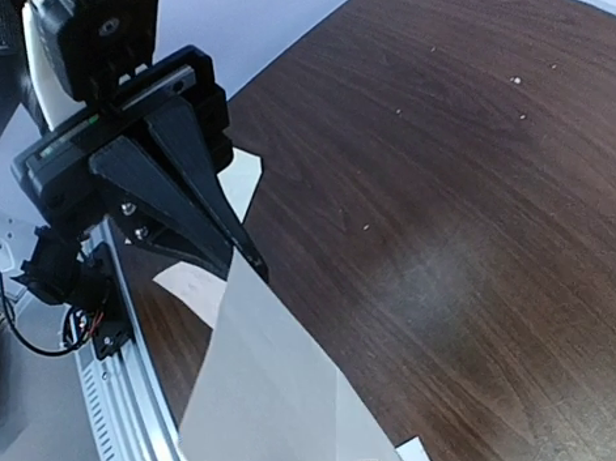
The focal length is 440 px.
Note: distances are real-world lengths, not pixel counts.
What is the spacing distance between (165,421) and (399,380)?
0.860 feet

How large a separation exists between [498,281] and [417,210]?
0.109 m

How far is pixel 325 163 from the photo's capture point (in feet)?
1.670

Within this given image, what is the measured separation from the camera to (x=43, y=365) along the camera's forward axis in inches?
23.21

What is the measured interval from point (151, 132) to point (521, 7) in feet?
1.746

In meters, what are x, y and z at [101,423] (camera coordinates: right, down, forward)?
(-0.257, 0.240, 0.475)

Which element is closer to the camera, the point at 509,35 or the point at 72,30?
the point at 72,30

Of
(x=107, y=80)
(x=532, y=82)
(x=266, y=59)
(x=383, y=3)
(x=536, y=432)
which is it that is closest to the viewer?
(x=107, y=80)

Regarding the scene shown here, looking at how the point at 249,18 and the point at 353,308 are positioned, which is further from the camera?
the point at 249,18

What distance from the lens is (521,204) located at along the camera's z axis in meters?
0.370

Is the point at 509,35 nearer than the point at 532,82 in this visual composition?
No

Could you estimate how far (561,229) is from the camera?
1.118 feet

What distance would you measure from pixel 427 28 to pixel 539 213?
1.060ft

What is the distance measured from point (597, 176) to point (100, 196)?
391 mm

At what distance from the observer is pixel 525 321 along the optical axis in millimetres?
321

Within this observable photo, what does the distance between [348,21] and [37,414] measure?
77.2cm

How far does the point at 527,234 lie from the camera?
35.4 centimetres

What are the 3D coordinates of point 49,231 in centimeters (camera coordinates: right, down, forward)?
(-32.3, -0.1, 49.0)

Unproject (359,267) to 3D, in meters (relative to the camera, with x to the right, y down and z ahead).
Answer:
(0.049, 0.035, 0.421)

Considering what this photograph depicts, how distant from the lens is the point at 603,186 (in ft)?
1.105

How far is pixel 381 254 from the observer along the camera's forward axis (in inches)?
16.39

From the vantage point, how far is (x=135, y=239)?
0.645 ft

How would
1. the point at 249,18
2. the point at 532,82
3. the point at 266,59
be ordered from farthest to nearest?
the point at 266,59 > the point at 249,18 > the point at 532,82
